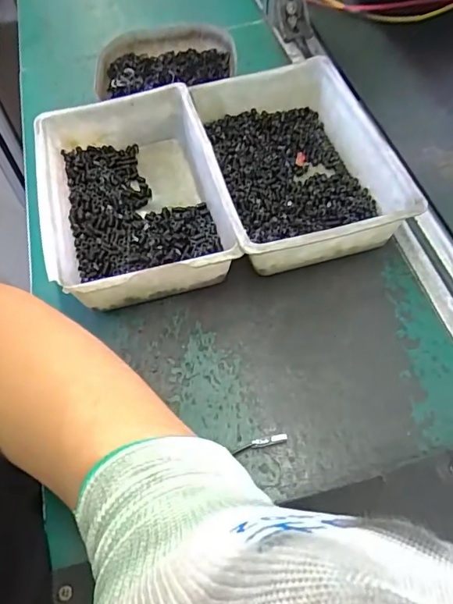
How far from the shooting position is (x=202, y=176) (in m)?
0.408

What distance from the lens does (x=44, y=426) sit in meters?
0.230

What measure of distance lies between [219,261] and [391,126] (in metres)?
0.452

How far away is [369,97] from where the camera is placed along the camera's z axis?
0.616m

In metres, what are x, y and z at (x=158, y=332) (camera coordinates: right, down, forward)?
(-0.052, 0.023, 0.361)

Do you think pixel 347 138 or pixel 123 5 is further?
pixel 123 5

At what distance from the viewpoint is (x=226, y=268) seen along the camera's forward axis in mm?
363

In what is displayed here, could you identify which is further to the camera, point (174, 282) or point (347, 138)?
point (347, 138)

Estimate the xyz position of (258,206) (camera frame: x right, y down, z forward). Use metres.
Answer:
(0.026, -0.079, 0.390)

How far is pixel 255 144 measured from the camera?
438mm

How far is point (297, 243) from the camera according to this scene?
0.331 meters

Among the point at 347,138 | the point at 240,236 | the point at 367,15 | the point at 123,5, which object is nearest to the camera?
the point at 240,236

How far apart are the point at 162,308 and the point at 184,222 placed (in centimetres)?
7.6

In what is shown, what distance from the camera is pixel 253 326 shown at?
36.4cm

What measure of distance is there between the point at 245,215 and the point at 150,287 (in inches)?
3.98

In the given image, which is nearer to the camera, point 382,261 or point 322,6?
point 382,261

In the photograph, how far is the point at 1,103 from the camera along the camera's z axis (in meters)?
0.691

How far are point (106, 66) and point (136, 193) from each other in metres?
0.187

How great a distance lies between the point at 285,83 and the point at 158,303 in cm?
24.2

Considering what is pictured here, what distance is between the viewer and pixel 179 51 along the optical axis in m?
0.534

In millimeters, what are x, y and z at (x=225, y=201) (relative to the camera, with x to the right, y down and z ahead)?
(-1, -74, 349)

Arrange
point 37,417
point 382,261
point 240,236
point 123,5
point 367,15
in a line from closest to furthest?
point 37,417, point 240,236, point 382,261, point 367,15, point 123,5

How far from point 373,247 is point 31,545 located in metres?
0.318
